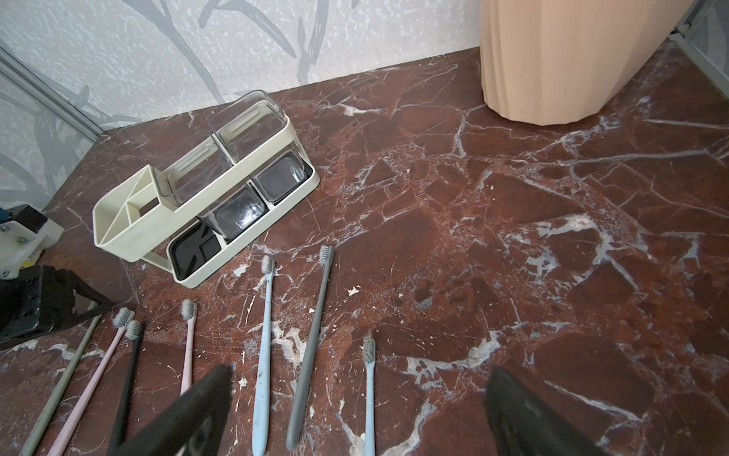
Range to the toothbrush holder at (118, 222)? In centimeters, please. Number only.
Answer: 26.4
How far apart sideways are the gripper tips and the toothbrush holder at (118, 222), and in what direction? In centimeters, please. Number only. Count right as positive.
Answer: -24.7
